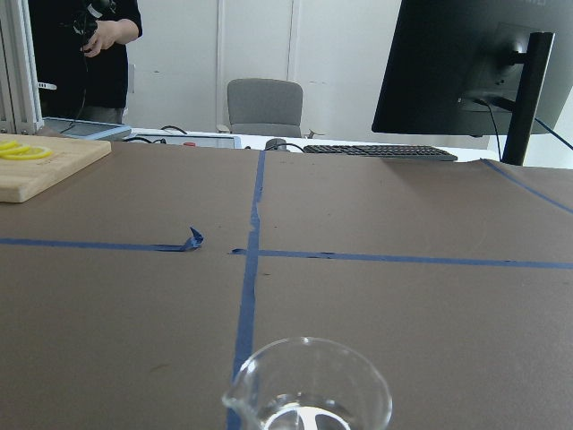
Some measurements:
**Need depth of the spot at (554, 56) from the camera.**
85.0 cm

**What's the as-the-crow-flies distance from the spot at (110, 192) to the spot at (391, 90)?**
52.6 cm

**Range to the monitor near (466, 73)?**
79.3 cm

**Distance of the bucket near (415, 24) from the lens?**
not in this picture

